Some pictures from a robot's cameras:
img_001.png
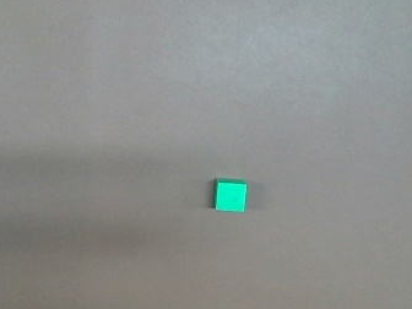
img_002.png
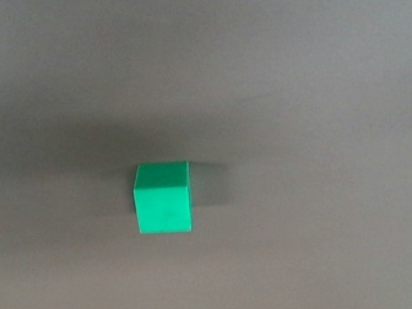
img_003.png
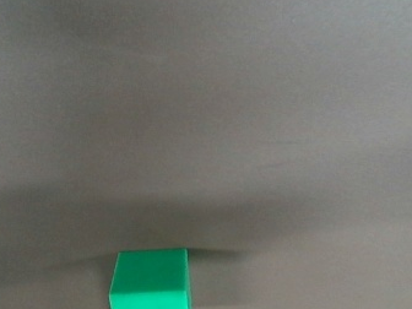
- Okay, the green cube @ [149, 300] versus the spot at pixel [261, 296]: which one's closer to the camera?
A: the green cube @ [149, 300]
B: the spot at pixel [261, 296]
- A: the green cube @ [149, 300]
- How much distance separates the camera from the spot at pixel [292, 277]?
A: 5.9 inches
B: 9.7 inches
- B: 9.7 inches
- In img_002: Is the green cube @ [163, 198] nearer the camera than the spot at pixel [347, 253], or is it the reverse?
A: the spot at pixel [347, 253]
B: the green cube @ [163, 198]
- B: the green cube @ [163, 198]
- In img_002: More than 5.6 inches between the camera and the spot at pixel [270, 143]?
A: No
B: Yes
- B: Yes
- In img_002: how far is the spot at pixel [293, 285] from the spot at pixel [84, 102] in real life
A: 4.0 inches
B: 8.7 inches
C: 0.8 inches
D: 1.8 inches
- B: 8.7 inches
